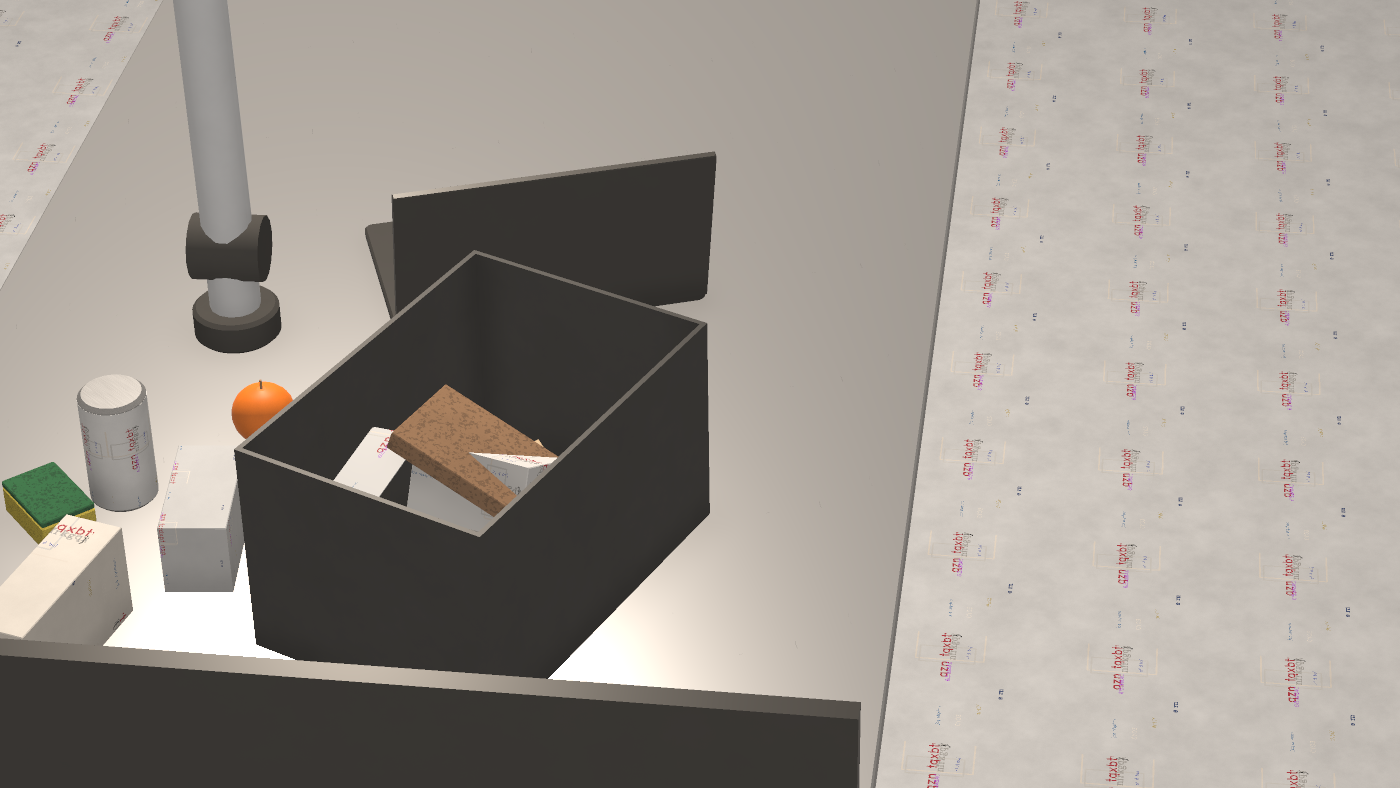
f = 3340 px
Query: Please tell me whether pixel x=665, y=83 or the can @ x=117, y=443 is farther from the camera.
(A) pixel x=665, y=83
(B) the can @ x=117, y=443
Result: A
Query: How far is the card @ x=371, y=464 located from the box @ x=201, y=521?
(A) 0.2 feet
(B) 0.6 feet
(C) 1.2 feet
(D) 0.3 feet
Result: B
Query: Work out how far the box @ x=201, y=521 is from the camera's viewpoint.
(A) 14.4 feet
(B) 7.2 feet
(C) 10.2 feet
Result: C
